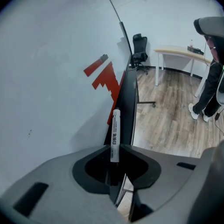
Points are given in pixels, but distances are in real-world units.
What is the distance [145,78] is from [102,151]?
1.822 metres

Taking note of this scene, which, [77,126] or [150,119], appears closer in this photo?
[77,126]

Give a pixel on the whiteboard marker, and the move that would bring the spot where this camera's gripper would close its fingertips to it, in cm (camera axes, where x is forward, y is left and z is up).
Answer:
(114, 134), offset (0.1, 0.4, 1.4)

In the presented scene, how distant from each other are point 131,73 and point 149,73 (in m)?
1.782

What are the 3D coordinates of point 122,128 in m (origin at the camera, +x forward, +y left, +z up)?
(0.131, -0.021, -0.033)

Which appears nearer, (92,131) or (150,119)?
(92,131)

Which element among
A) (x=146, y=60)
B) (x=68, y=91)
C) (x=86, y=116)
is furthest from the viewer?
(x=146, y=60)

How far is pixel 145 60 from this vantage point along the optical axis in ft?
4.249

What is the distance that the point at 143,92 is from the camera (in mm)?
1249

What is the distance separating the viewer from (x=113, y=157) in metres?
0.098

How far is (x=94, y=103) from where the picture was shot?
9.3 cm

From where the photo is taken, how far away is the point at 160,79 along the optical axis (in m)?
1.257

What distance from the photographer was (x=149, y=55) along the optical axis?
132.8 cm

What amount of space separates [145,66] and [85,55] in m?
2.278

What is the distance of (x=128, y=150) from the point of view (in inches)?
3.20

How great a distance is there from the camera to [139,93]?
126.2 cm

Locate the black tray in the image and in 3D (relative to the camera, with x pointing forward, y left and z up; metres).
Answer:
[128, 94], at (0.177, -0.047, 0.048)

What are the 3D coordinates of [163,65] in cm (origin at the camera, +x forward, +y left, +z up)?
(129.4, -139.3, 125.4)

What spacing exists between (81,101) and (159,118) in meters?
1.113
